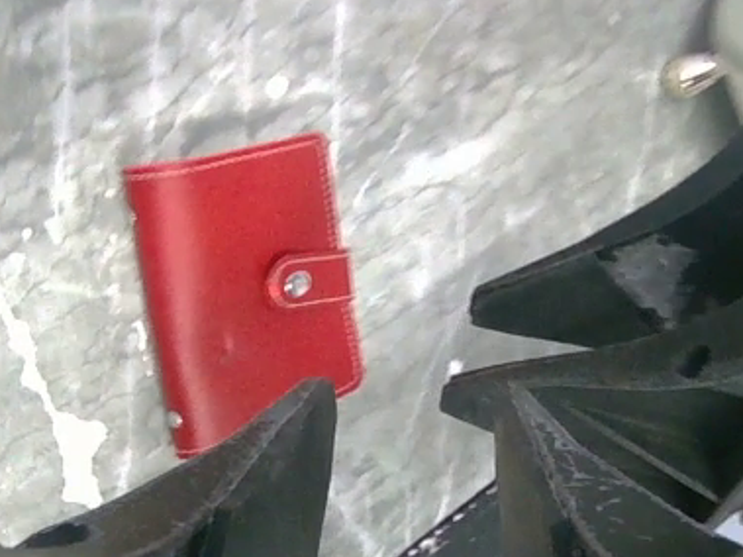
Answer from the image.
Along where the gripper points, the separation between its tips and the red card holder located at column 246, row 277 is 10.1 cm.
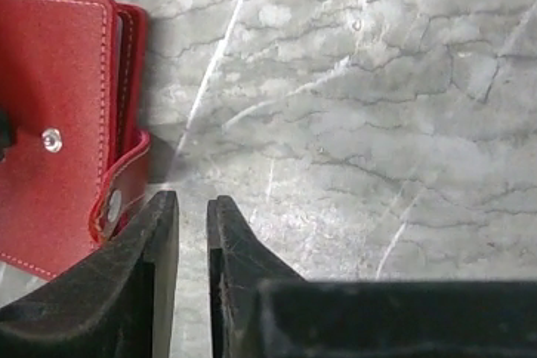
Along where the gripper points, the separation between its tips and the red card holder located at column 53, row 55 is 6.3 cm.
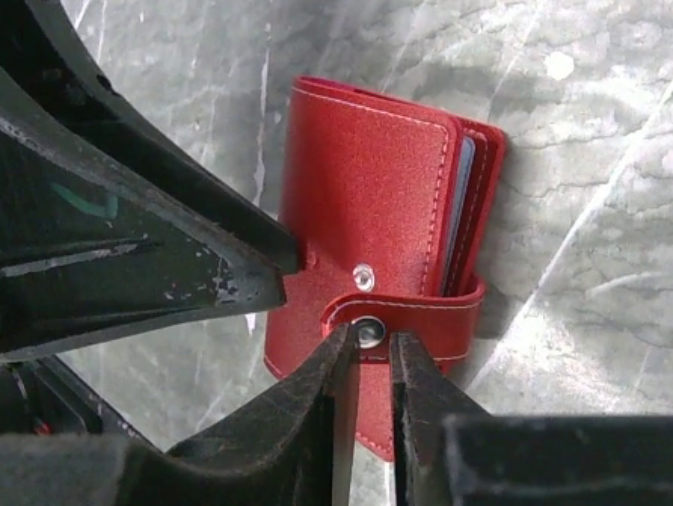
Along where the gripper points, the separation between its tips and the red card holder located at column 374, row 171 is 4.2 cm.
